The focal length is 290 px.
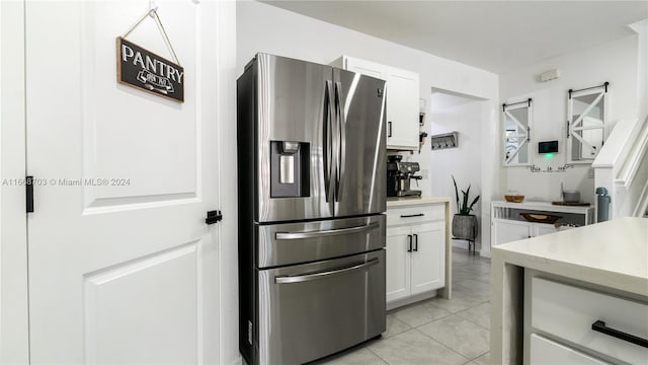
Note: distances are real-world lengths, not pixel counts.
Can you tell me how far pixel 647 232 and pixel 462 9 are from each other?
241cm

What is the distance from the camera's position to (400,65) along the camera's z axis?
3.37 metres

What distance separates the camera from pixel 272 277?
162 cm

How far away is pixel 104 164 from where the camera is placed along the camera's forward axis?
97 cm

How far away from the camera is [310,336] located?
1724 mm

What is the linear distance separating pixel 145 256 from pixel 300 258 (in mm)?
812

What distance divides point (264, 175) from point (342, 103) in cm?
67

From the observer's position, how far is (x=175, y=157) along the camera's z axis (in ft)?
4.09

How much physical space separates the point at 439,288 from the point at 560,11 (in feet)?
9.26

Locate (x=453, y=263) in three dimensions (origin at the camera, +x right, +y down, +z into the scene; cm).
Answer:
(179, 111, 401)

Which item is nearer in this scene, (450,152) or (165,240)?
(165,240)

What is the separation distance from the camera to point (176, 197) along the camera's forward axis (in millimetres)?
1250

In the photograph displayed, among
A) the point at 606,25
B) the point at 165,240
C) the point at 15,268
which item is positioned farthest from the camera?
the point at 606,25

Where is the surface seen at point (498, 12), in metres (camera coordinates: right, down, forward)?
(1.62, -1.57, 2.69)

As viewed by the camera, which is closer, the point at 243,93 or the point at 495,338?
the point at 495,338

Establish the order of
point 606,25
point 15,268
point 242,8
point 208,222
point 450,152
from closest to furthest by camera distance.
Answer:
point 15,268 < point 208,222 < point 242,8 < point 606,25 < point 450,152

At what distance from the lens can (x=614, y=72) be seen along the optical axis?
10.9 ft

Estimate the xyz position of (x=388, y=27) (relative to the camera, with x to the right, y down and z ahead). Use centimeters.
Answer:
(65, -157, 295)

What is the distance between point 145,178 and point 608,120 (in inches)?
182

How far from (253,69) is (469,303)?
269 cm

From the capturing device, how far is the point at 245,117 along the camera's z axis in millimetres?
1774

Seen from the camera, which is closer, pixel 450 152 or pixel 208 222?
pixel 208 222

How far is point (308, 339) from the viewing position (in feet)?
5.64
